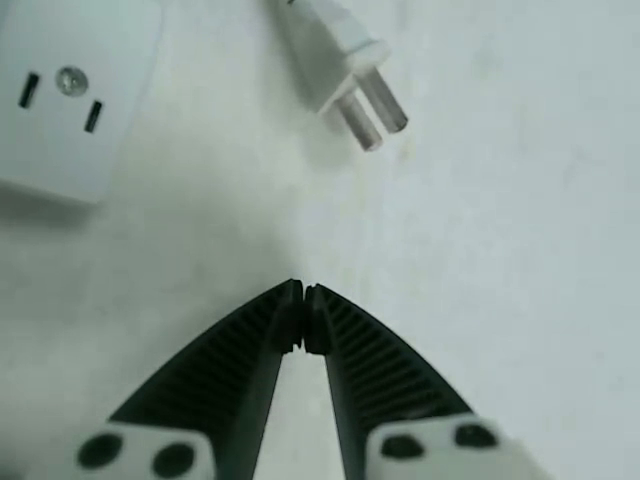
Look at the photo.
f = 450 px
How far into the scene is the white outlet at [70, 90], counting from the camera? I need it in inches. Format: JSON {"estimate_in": 3.7}
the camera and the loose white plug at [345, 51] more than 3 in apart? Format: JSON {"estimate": true}
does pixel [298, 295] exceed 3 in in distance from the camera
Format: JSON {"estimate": true}
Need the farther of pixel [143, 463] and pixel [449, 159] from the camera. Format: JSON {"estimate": "pixel [449, 159]"}
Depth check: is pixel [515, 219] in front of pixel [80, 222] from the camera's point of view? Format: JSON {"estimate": false}
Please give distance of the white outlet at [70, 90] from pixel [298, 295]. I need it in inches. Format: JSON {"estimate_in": 2.8}
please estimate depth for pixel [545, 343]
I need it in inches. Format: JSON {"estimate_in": 6.1}
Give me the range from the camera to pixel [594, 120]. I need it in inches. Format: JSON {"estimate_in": 5.6}
